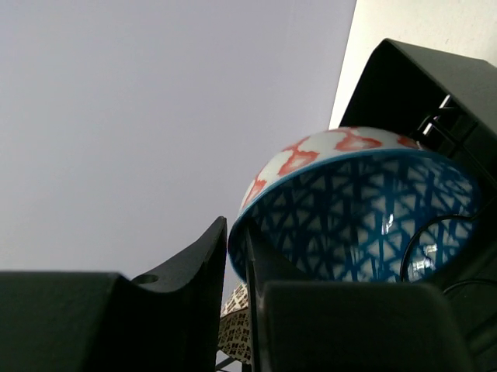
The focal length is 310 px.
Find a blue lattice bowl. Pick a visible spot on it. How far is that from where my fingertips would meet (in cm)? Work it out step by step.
Where the fingertips would meet: pixel (235, 224), depth ≈ 14.9 cm
Blue lattice bowl: pixel (340, 201), depth ≈ 18.0 cm
Forward = object depth − fingertip depth = 18.0 − 14.9 = 3.1 cm
Right of the fingertips ≈ 6.1 cm
Down from the fingertips ≈ -1.0 cm
Total distance = √(forward² + right² + down²) = √(3.1² + 6.1² + (-1.0)²) = 6.9 cm
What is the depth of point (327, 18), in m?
0.47
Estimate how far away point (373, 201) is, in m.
0.18
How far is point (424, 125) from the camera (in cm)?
17.8
